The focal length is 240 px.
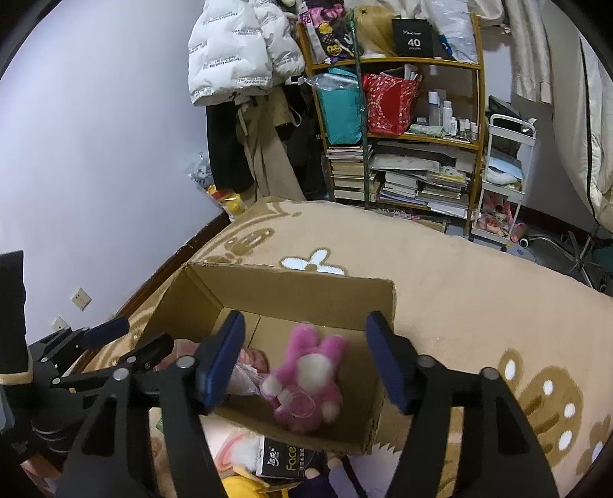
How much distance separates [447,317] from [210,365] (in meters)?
0.304

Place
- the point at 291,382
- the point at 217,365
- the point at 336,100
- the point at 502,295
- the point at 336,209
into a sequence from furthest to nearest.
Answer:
the point at 336,100
the point at 336,209
the point at 502,295
the point at 291,382
the point at 217,365

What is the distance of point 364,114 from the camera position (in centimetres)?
78.7

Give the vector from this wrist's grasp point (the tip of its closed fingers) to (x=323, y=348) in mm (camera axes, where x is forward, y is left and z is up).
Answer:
(111, -18, -65)

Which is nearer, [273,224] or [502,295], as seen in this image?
[502,295]

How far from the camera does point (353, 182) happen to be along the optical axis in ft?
3.426

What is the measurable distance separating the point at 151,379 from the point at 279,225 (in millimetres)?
463

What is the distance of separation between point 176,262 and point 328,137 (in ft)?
3.332

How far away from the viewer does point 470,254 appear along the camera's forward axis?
338 millimetres

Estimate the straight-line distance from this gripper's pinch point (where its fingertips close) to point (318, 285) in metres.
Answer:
0.102

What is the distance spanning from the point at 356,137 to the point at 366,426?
970 millimetres

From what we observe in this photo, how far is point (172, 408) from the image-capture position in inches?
1.96

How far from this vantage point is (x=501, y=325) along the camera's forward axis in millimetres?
235

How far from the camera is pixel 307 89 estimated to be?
3.114 feet

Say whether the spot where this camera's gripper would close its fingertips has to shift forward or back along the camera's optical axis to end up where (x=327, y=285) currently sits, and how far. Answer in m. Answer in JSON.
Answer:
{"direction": "forward", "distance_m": 0.097}

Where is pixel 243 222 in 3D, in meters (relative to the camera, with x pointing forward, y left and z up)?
(0.575, 0.157, 0.079)

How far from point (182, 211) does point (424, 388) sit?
1317 mm

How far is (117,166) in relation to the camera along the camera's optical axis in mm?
774

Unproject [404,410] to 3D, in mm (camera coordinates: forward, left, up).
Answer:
(60, -32, -51)

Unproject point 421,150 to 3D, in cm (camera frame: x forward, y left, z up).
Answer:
(86.5, -49.9, 44.8)

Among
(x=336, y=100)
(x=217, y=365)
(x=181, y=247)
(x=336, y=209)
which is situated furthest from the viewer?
(x=181, y=247)

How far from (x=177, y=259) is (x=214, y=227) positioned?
29.8cm

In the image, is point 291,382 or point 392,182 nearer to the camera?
point 291,382

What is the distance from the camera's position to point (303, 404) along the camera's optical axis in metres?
0.190

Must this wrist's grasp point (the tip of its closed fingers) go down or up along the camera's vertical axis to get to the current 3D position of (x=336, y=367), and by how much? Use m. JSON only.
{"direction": "down", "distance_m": 0.086}

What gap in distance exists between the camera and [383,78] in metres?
0.672

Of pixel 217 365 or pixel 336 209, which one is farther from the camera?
pixel 336 209
